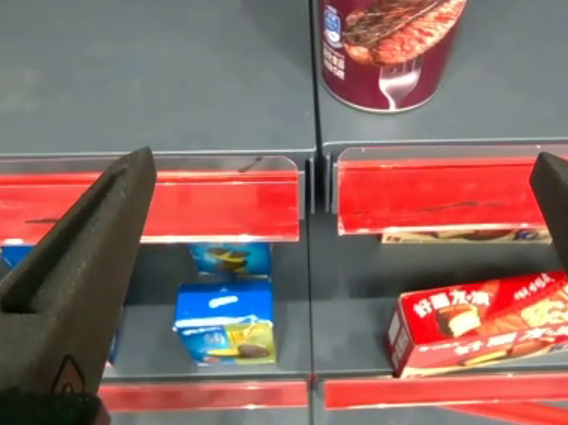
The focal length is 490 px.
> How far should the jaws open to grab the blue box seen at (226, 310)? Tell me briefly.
About 96 mm, judging by the image.
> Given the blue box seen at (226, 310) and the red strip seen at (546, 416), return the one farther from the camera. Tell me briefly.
The red strip is further.
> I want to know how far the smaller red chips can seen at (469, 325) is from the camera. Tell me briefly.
About 496 mm.
